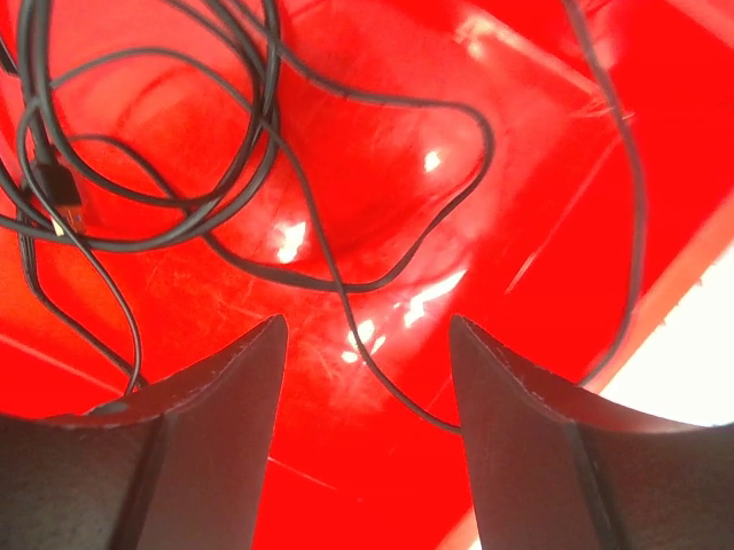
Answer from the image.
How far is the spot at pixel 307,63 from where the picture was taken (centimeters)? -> approximately 19.4 cm
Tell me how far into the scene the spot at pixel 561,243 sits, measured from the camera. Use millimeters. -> approximately 207 mm
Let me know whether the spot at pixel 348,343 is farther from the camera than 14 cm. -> yes
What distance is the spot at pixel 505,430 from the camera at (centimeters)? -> approximately 8.9 cm
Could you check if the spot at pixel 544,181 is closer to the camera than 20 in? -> yes
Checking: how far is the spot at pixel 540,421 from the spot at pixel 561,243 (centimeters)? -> approximately 15.5 cm
